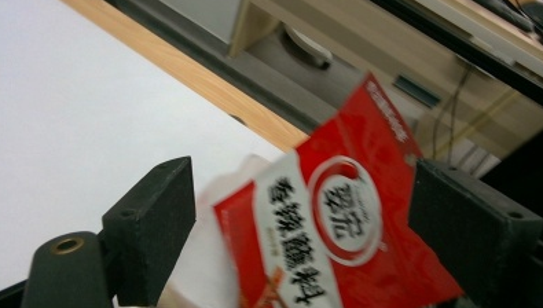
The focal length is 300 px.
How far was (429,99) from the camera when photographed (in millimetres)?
1308

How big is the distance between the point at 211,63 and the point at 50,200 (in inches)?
53.88

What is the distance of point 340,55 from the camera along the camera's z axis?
4.549ft

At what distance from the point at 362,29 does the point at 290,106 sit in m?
0.495

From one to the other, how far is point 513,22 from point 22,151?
1.587 meters

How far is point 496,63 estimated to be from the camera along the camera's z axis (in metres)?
0.842

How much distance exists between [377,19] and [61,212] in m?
1.294

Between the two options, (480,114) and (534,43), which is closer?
(534,43)

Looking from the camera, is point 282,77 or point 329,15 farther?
point 282,77

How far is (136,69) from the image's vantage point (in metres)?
0.449

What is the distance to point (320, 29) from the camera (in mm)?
1357

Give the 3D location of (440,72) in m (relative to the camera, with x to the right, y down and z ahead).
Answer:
(0.705, -0.341, 1.227)

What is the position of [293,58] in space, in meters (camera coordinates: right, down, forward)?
(0.139, -0.597, 1.866)

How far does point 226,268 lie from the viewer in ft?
1.019

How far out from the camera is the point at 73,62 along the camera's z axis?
416mm

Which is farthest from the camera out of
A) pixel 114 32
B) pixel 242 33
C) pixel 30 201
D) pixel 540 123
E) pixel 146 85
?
pixel 242 33

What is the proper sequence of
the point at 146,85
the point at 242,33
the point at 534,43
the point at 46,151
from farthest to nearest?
the point at 242,33 > the point at 534,43 > the point at 146,85 > the point at 46,151

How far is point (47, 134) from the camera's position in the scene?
0.336m

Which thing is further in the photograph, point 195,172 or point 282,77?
point 282,77

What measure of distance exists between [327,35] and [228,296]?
1.297 meters

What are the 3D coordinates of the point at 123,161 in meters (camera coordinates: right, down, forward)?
(-0.171, 0.009, 0.346)

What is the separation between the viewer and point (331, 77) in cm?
187.1

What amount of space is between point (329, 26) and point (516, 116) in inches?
33.55
